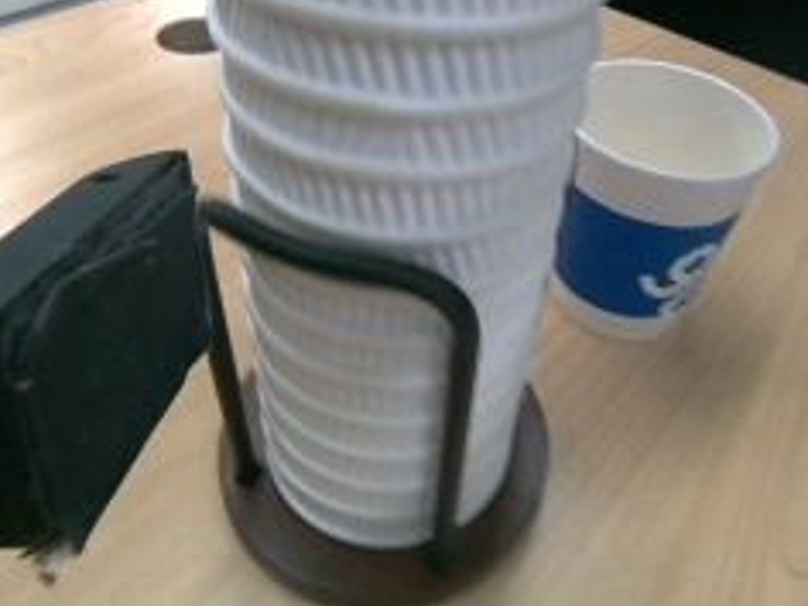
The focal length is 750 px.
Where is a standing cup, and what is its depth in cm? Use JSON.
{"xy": [672, 213], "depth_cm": 25.1}
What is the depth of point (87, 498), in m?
0.073
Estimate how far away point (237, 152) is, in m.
0.149
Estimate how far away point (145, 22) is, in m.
0.470
